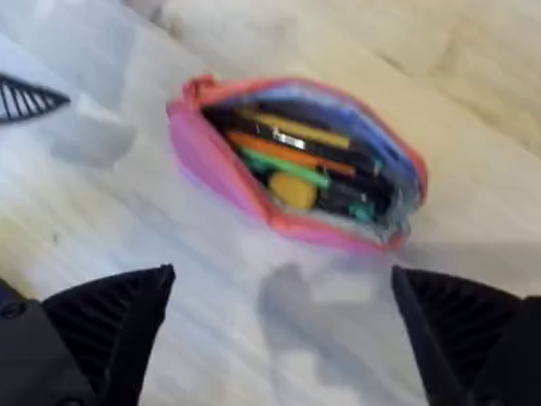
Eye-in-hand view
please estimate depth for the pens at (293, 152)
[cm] 40.3 cm
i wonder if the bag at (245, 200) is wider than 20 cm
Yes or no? no
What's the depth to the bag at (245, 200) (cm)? 37.6 cm
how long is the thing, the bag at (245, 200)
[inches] 7.9 in
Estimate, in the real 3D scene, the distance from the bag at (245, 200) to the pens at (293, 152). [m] 0.062 m
